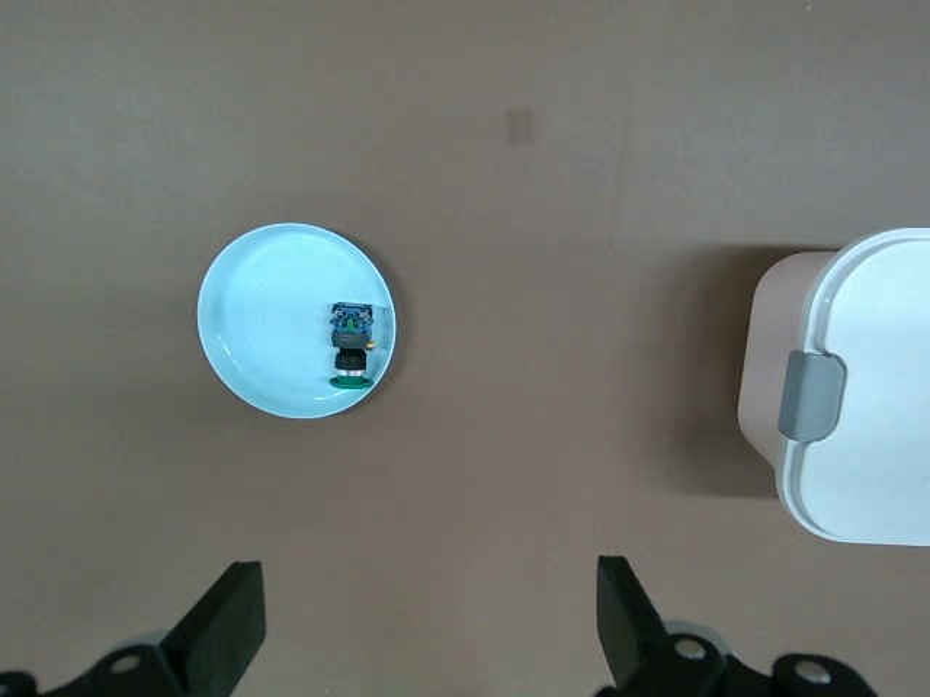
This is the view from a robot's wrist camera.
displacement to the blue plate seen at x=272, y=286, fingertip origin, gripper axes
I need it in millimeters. Left 176 millimetres; up 94 millimetres; forward 372 millimetres.
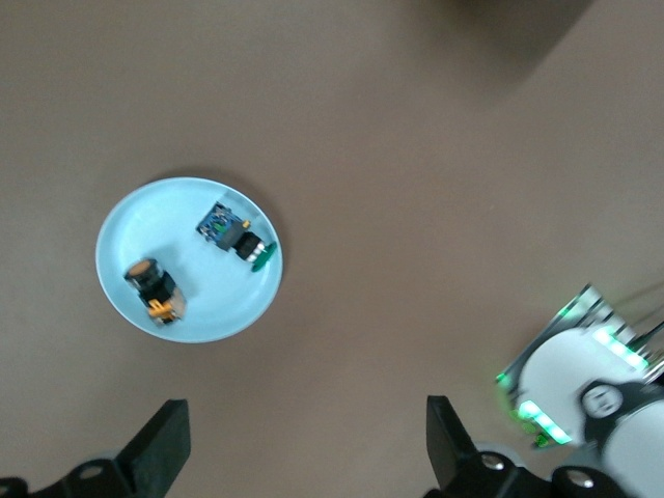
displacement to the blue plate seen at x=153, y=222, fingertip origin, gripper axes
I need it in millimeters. Left 178 millimetres; up 72 millimetres; forward 254 millimetres.
